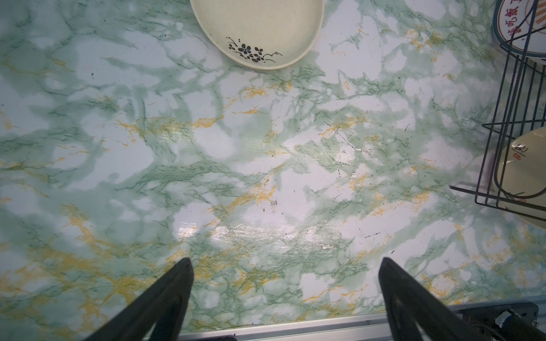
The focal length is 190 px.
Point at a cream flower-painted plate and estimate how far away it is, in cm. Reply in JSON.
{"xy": [260, 29], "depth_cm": 23.0}
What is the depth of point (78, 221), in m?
0.20
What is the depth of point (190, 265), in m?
0.10
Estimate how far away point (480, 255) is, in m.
0.36
